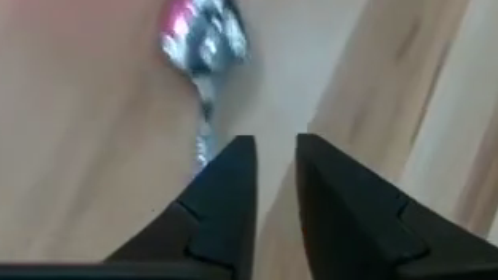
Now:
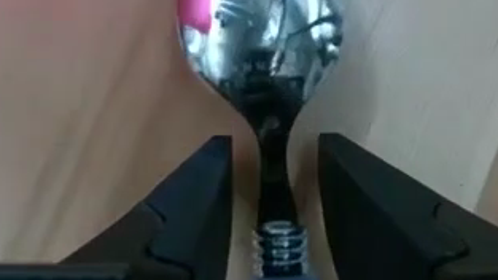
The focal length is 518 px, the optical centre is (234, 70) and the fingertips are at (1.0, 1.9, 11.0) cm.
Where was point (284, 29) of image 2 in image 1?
[216, 41]
